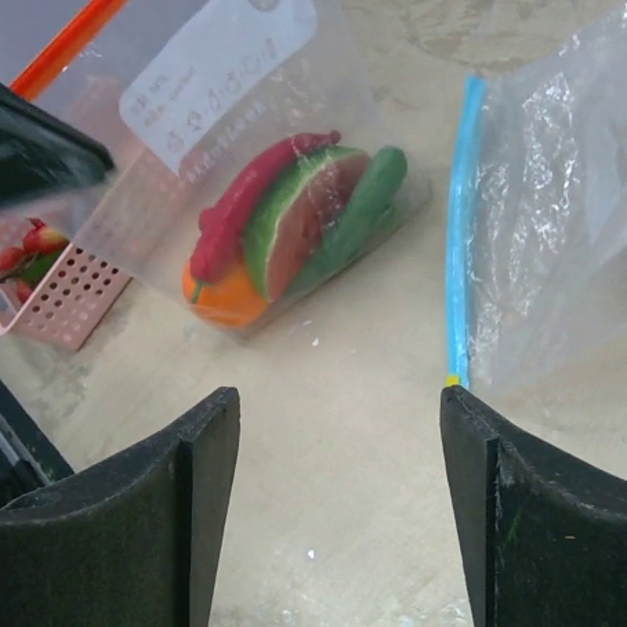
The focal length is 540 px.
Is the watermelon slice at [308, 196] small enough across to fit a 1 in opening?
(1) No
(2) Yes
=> 1
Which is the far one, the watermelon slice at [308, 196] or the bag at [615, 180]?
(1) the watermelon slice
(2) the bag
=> 1
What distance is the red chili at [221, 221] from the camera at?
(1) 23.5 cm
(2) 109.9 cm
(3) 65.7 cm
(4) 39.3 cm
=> 4
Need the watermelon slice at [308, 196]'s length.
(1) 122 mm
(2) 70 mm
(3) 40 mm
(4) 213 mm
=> 1
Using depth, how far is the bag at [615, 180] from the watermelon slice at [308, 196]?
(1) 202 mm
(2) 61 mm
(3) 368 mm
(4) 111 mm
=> 1
